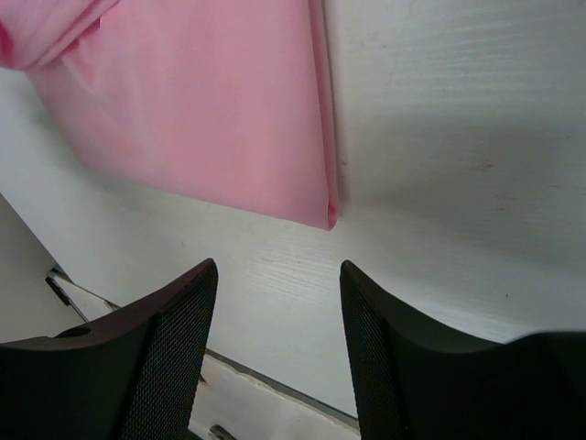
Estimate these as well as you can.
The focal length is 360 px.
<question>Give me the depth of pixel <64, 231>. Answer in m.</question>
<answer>It's roughly 0.513 meters from the lens.</answer>
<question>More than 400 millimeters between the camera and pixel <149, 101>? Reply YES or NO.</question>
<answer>NO</answer>
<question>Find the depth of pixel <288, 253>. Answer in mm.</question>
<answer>Its depth is about 252 millimeters.</answer>
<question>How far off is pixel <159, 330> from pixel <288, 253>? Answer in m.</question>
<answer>That's roughly 0.170 meters.</answer>
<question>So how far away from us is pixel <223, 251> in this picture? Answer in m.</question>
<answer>Estimated at 0.298 meters.</answer>
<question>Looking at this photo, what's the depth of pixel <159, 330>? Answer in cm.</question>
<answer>That's 8.5 centimeters.</answer>
